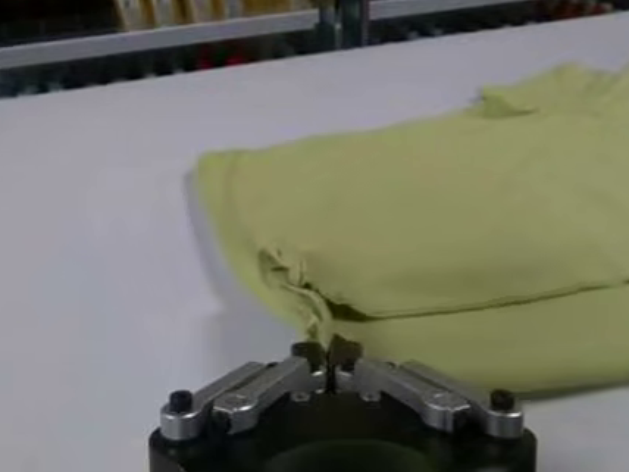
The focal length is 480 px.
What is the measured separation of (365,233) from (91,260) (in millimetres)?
190

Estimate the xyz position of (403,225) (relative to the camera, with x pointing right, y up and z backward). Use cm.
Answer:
(6.2, 0.7, -33.9)

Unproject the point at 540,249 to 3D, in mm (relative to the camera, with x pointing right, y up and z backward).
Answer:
(143, -8, -310)

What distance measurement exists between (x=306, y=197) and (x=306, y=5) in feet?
2.797

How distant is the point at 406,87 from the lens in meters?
0.547

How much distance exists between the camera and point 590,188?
36.6 cm

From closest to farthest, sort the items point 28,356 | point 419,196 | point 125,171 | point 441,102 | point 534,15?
point 28,356 → point 419,196 → point 125,171 → point 441,102 → point 534,15

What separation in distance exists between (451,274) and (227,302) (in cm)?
13.8

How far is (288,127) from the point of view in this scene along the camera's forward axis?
0.478 m

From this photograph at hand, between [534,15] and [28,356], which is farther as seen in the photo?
[534,15]

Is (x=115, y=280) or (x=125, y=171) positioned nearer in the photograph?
(x=115, y=280)

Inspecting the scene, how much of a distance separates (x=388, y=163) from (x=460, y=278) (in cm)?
14.1

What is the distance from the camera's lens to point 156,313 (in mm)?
288

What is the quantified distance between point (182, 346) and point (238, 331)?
0.032 meters

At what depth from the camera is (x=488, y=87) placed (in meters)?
0.524

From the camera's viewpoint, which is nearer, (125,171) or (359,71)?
(125,171)

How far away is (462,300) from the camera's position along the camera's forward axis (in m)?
0.285

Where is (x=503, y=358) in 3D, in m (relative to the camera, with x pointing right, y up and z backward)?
(0.102, -0.066, -0.264)

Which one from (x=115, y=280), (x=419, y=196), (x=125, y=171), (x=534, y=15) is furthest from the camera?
(x=534, y=15)

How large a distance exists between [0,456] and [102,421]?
0.046m

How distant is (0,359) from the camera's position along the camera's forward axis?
0.265 metres

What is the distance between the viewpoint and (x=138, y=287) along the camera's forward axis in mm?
307

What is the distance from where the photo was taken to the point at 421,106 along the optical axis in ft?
1.665
